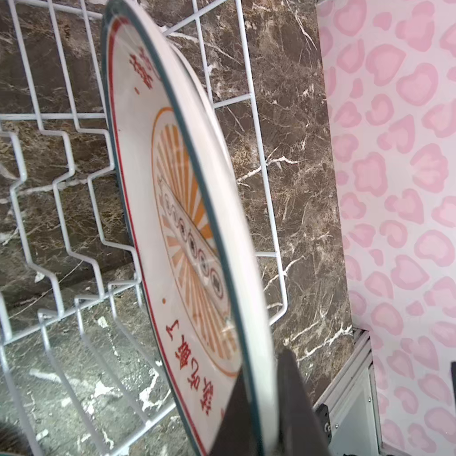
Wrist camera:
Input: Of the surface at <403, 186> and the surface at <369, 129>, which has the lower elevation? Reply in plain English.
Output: The surface at <369, 129> is lower.
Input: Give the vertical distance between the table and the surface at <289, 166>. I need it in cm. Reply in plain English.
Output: It's 0.0 centimeters up.
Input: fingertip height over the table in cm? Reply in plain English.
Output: The tips are 24.2 centimeters up.
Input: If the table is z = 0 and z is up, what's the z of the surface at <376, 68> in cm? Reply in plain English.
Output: It's 7.8 centimeters up.
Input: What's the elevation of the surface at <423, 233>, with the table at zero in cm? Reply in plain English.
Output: It's 13.7 centimeters up.
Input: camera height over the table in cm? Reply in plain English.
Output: It's 30.7 centimeters up.
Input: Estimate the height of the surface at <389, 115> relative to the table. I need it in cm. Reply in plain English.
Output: Its height is 9.5 centimeters.
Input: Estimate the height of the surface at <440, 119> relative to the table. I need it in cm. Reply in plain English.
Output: Its height is 18.5 centimeters.
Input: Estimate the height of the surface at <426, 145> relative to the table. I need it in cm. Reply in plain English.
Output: It's 15.8 centimeters up.
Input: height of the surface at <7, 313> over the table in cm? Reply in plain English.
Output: Its height is 0.0 centimeters.
